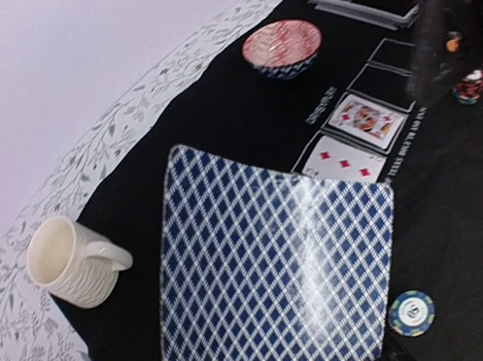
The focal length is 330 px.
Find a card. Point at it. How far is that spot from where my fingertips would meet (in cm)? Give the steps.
Where the fingertips would meet: pixel (293, 343), depth ≈ 9.4 cm
Card: pixel (364, 119), depth ≈ 42.3 cm
Forward = object depth - fingertip depth = 42.3 - 9.4 = 32.9 cm
Right of the fingertips ≈ 9.5 cm
Down from the fingertips ≈ -12.6 cm
Total distance = sqrt(forward^2 + right^2 + down^2) = sqrt(32.9^2 + 9.5^2 + (-12.6)^2) = 36.5 cm
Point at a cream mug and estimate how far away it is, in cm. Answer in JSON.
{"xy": [75, 263], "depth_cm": 30.2}
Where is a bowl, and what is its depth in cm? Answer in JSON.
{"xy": [280, 49], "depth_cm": 51.4}
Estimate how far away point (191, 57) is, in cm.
57.8
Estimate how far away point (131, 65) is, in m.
0.55
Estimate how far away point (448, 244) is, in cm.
32.5
